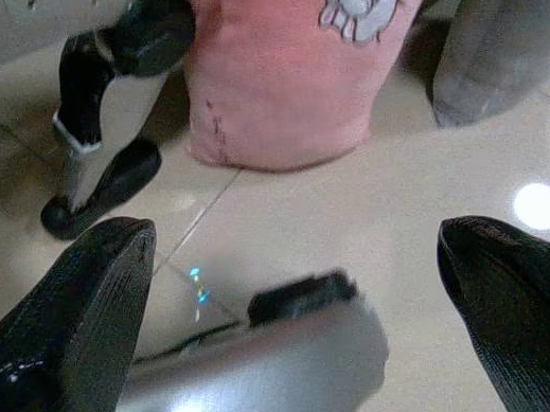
Prompt: What depth does the camera see the pink pillow at x=287, y=63 at, in cm?
Response: Roughly 39.9 cm from the viewpoint.

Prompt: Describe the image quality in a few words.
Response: Blurry and grainy, with bright glare

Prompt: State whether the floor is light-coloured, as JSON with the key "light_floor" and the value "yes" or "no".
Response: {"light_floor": "yes"}

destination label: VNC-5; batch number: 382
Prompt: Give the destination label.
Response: VNC-5

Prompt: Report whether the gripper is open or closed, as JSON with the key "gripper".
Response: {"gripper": "open"}

